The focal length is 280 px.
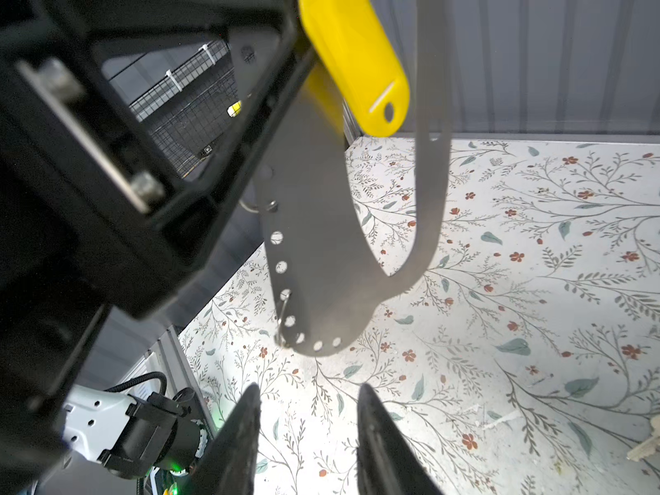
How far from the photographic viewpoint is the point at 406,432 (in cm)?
33.6

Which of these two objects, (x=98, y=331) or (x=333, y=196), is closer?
(x=98, y=331)

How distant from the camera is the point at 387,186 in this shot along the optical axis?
629mm

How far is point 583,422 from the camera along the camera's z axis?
0.936ft

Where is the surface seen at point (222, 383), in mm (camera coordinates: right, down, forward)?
(-196, 229, 491)

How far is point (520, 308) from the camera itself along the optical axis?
1.208 ft

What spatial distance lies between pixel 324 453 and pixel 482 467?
0.580 ft

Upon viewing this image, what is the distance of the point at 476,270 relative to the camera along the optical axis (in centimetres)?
42.3

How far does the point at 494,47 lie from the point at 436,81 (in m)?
0.54

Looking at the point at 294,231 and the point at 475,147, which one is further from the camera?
the point at 475,147

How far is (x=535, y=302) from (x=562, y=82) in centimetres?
35.9

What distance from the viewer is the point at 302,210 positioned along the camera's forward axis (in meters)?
0.10

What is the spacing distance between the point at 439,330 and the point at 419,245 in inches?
12.10

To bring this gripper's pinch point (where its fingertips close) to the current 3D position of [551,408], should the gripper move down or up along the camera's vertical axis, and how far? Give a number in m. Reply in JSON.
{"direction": "down", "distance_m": 0.102}

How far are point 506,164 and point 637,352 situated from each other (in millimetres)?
324

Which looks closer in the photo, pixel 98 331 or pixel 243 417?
pixel 98 331

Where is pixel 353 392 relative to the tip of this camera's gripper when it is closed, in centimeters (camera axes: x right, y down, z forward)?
(3.7, 13.7, 29.4)

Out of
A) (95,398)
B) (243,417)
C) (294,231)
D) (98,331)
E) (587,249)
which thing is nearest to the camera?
(98,331)

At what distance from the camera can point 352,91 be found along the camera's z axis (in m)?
0.08

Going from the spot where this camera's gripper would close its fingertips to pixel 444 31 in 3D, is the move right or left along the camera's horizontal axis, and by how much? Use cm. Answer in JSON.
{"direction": "right", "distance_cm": 4.6}

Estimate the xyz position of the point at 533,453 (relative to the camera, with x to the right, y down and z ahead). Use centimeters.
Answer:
(19.5, 18.5, 28.6)

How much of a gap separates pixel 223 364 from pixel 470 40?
0.72m

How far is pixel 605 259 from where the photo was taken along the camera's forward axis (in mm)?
362

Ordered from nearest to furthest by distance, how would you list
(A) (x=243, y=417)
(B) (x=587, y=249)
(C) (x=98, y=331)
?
(C) (x=98, y=331), (A) (x=243, y=417), (B) (x=587, y=249)

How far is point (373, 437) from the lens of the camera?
0.07 meters

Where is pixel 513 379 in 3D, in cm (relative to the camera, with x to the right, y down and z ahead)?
(20.3, 13.7, 32.7)

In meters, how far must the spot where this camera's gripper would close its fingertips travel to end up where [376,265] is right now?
0.05
